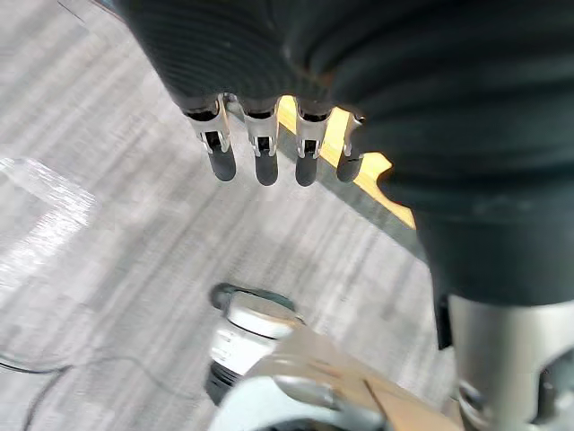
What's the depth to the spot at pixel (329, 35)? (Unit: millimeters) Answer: 56 millimeters or so.
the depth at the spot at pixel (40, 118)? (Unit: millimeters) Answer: Estimated at 517 millimeters.
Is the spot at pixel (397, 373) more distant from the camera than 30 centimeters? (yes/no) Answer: Yes.
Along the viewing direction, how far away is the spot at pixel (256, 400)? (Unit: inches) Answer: Roughly 5.2 inches from the viewpoint.
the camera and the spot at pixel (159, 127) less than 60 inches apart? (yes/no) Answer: Yes.
